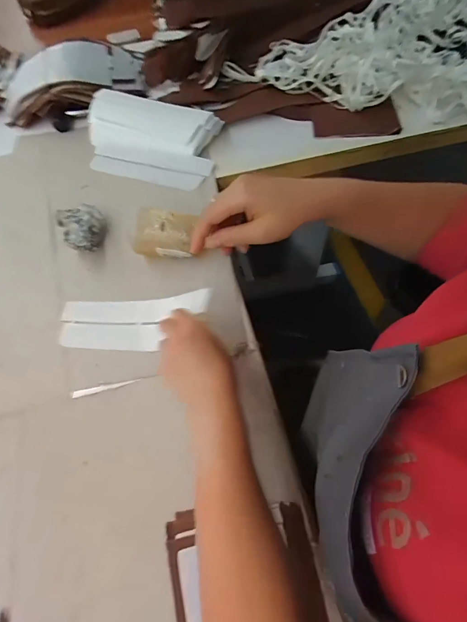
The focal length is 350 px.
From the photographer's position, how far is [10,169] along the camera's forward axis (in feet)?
2.162

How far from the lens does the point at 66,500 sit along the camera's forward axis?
14.99 inches

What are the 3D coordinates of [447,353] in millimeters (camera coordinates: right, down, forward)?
(128, 26, 203)

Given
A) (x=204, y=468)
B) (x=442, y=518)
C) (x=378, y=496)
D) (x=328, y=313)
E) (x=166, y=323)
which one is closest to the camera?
(x=442, y=518)

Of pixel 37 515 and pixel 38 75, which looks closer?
pixel 37 515

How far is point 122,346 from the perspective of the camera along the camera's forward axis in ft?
1.473

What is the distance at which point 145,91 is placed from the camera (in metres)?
0.761

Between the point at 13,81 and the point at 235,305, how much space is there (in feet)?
2.414

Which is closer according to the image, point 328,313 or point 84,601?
point 84,601

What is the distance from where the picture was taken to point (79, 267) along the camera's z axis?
1.737 feet

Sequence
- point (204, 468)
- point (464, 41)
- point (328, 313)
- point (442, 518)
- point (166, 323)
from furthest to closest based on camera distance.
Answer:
point (328, 313) > point (464, 41) > point (166, 323) > point (204, 468) > point (442, 518)

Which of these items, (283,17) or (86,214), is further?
(283,17)

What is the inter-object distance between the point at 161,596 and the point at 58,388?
261 millimetres

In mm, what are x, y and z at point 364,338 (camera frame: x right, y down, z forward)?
(477, 103, 1249)

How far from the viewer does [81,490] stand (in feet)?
1.285

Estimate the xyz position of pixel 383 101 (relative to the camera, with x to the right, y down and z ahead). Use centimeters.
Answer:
(26.5, -36.9, 63.3)

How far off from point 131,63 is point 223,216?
66.2 centimetres

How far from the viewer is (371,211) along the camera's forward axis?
0.337 metres

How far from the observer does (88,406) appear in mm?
436

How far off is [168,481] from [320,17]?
878mm

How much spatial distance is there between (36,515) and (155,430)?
0.508ft

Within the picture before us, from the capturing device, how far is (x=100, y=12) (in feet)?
2.967

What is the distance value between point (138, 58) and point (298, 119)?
39.4cm
